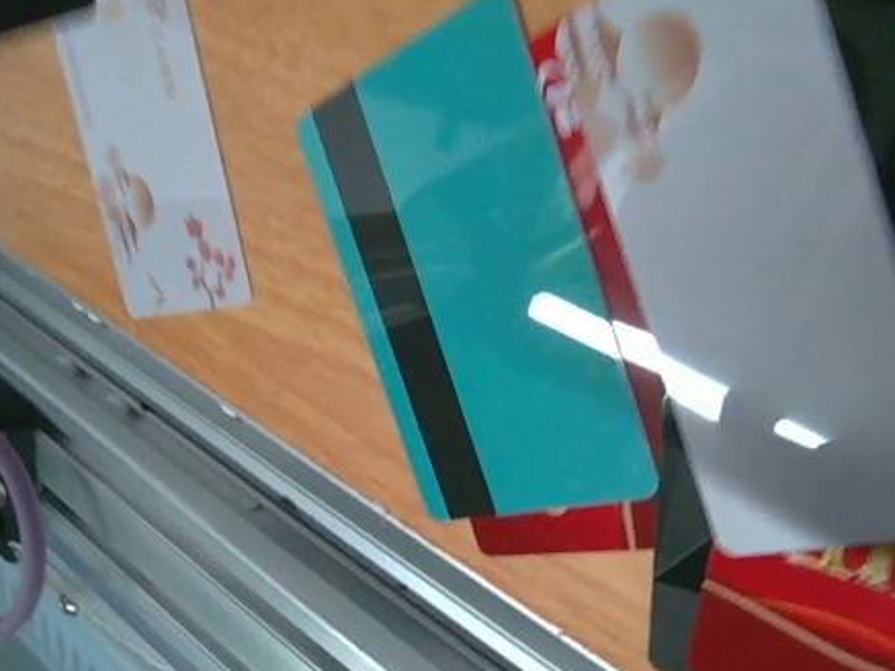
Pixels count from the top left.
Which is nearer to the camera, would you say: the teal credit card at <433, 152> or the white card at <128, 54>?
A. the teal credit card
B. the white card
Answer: A
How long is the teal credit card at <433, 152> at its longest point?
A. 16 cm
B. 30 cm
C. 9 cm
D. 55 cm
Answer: C
